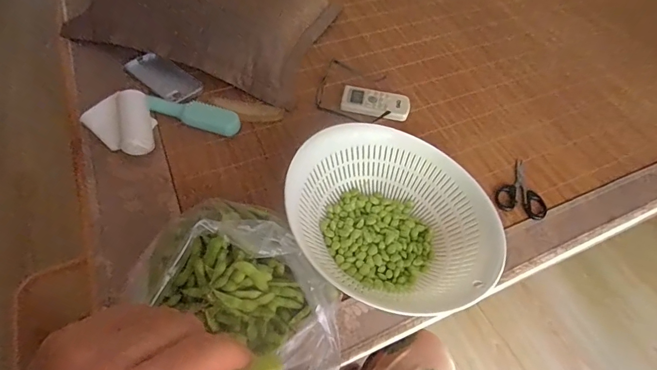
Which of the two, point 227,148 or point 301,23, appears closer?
point 227,148

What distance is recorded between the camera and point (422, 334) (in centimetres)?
53.8

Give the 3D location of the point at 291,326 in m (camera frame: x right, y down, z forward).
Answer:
(-0.046, 0.174, 0.475)

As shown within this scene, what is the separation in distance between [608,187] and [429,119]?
1.034ft

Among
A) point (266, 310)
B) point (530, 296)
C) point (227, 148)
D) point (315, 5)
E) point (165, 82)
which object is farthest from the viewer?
point (530, 296)

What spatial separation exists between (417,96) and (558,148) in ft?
0.877

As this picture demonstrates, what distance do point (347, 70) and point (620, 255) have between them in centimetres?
91.4

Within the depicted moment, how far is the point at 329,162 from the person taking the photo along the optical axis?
56.1 centimetres

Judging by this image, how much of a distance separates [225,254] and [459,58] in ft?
2.172

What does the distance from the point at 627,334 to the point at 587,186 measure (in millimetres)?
608

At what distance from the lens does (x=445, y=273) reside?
19.88 inches

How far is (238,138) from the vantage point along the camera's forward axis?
2.144 feet

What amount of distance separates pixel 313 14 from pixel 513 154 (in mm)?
514

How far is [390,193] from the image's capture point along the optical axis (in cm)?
59.4

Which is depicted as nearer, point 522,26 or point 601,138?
point 601,138

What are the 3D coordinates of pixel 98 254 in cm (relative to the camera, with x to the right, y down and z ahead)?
(-30.8, 9.3, 51.9)

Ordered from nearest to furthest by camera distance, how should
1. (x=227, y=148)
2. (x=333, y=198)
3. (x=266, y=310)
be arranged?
(x=266, y=310), (x=333, y=198), (x=227, y=148)

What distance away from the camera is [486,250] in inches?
18.67

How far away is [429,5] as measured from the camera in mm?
984

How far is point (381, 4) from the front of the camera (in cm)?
96.4

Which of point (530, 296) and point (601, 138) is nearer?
point (601, 138)

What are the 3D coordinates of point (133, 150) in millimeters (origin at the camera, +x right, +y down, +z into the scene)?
(-304, -53, 602)

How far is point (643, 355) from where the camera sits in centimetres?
95.5
